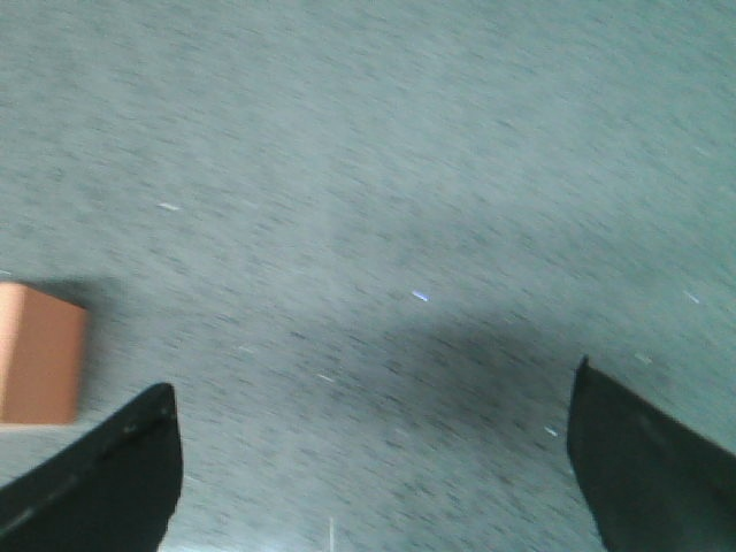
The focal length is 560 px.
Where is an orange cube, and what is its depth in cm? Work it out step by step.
Position in the image: (41, 328)
Endpoints: (43, 293), (43, 423)
Size in pixels = 423 − 293 = 130 px
Actual size ≈ 5.8 cm
Depth = focal length × actual size / size in pixels = 560 × 5.8 / 130 = 25.0 cm
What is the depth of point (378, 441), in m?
0.284
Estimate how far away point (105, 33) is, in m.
0.350
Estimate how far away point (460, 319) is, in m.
0.303
